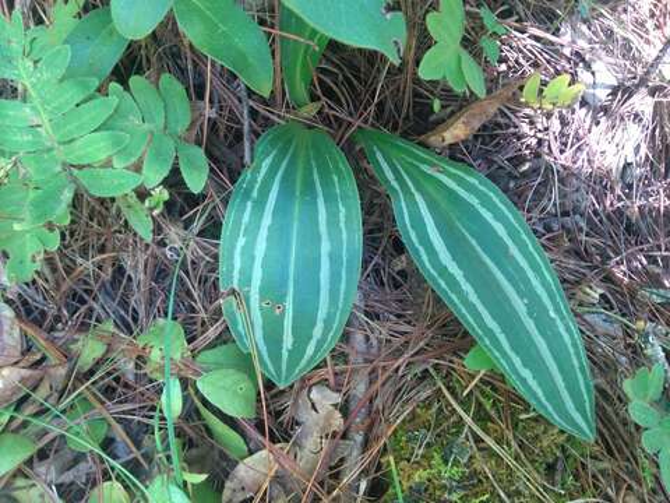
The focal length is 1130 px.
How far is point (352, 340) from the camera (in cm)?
54.3
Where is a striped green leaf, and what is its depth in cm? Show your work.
Position in the image: (489, 275)
Opposite edges: (369, 130), (592, 438)
Apparent size = √((592 − 369)² + (438 − 130)²) = 380 px
Actual size ≈ 17.6 cm
Distance from the camera = focal length × actual size ÷ apparent size = 1130 × 17.6 ÷ 380 = 52.3 cm
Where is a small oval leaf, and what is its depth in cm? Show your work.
Position in the image: (108, 180)
Opposite edges: (74, 175), (141, 182)
Apparent size = √((141 − 74)² + (182 − 175)²) = 67 px
Actual size ≈ 3.0 cm
Distance from the camera = focal length × actual size ÷ apparent size = 1130 × 3.0 ÷ 67 = 50.6 cm
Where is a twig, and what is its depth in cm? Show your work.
Position in the image: (244, 122)
Opposite edges: (242, 81), (249, 165)
Apparent size = √((249 − 242)² + (165 − 81)²) = 84 px
Actual size ≈ 4.3 cm
Distance from the camera = focal length × actual size ÷ apparent size = 1130 × 4.3 ÷ 84 = 57.8 cm
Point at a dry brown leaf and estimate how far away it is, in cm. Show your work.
Position in the image: (471, 118)
Opposite edges: (429, 146), (522, 83)
Apparent size = √((522 − 429)² + (146 − 83)²) = 112 px
Actual size ≈ 5.8 cm
Distance from the camera = focal length × actual size ÷ apparent size = 1130 × 5.8 ÷ 112 = 58.5 cm
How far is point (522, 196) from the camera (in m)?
0.60
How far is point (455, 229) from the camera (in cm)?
53.8
